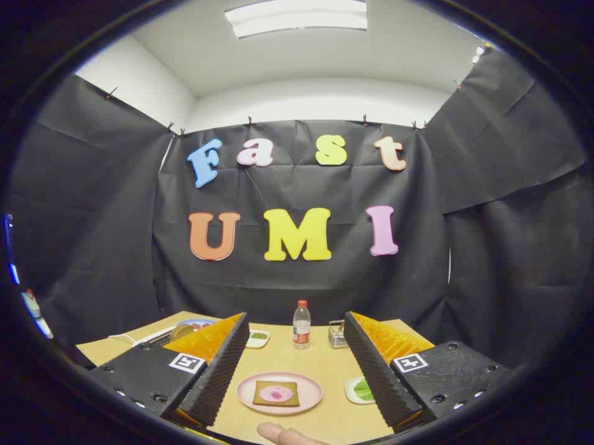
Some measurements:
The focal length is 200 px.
**Estimate the distance between the camera and the spot at pixel (307, 86). Use centimetres. Leave out the unit.**
153.5

**In this picture, how far from the camera is the spot at pixel (171, 177)? Use centimetres. Leave out the unit.**
110.8

**camera to the spot at pixel (253, 273) distance pls
Use centimetres. Leave out the unit.**
102.1

